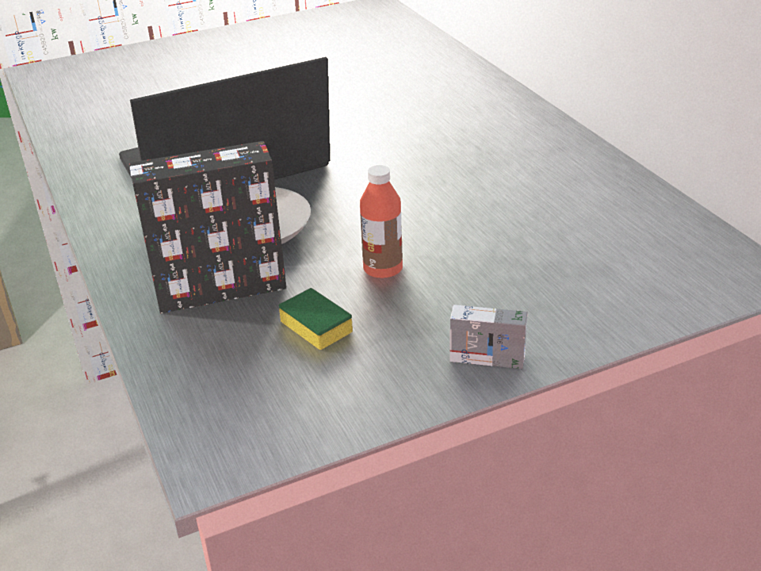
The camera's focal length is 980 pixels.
The camera is separated from the laptop at pixel (242, 117) by 1.51 m.
The range from the camera to the sponge at pixel (315, 318) is 1.25 m.
Of the box at pixel (487, 336) and the surface at (315, 91), nearest the camera position is the box at pixel (487, 336).
Comparing the surface at (198, 41) with the surface at (665, 55), the nearer to the camera is the surface at (665, 55).
Relative to the camera, the surface at (97, 167) sits at a depth of 1.67 m.
Between the surface at (495, 26) and the surface at (359, 319), the more distant from the lens is the surface at (495, 26).
The distance between the lens and the surface at (483, 311) is 1.18 m.
